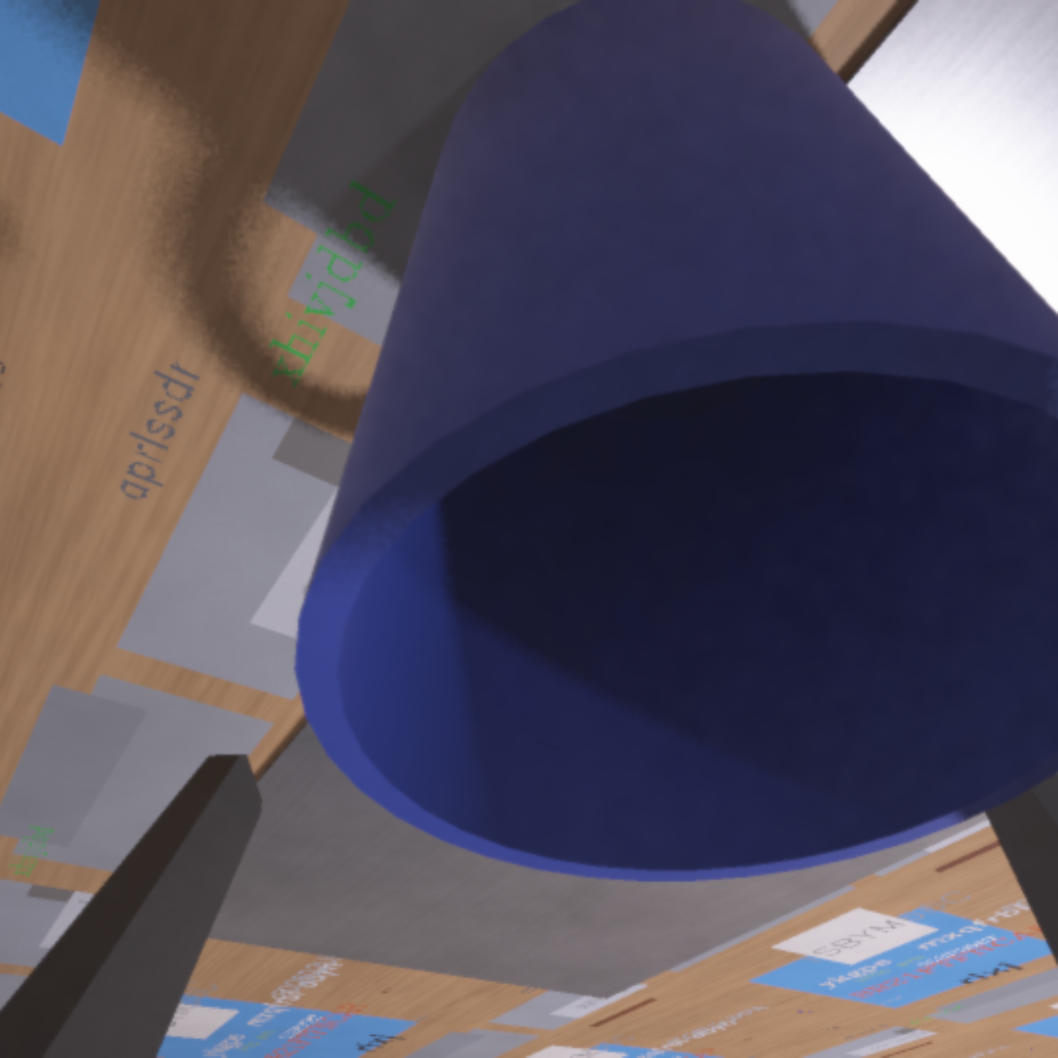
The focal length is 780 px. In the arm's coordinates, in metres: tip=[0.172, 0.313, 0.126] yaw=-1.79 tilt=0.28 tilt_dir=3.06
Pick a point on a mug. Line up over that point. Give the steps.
Mug: pixel (737, 529)
Where the gripper would land: (599, 428)
Offset right in the picture ~ 0.021 m
Offset up in the picture ~ 0.006 m (measured in the arm's xy plane; from this camera angle, the point appears below the landing spot)
Picture right, in the arm's axes = (cos(yaw), sin(yaw)) = (cos(-1.79), sin(-1.79)) = (-0.217, -0.976)
Picture up, in the arm's axes = (-sin(yaw), cos(yaw)) = (0.976, -0.217)
Move = offset right * picture right + offset up * picture up = 0.021 * (-0.217, -0.976) + 0.006 * (0.976, -0.217) = (0.001, -0.022) m
Target = tip + move = (0.172, 0.313) + (0.001, -0.022) = (0.173, 0.291) m
Length of the move = sqrt(0.001**2 + (-0.022)**2) = 0.022 m
Lined up before moving (within 0.02 m)? 0.022 >= 0.02, so no
